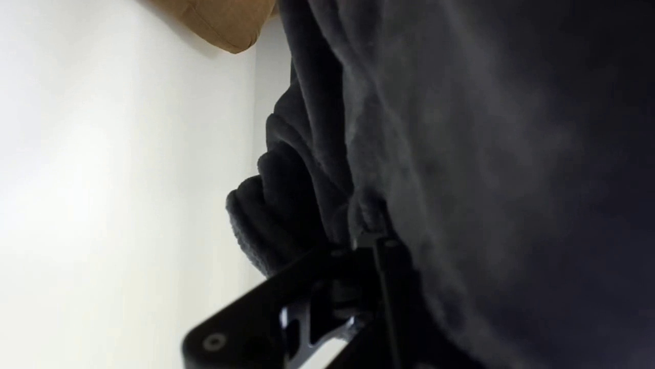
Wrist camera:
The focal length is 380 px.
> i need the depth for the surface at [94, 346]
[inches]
41 inches
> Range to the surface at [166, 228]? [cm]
127 centimeters
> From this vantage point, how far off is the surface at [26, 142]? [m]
0.91 meters
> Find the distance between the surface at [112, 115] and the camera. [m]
1.11 meters
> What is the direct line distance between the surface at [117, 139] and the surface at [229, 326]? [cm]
122 centimeters
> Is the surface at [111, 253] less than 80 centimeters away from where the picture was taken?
nope
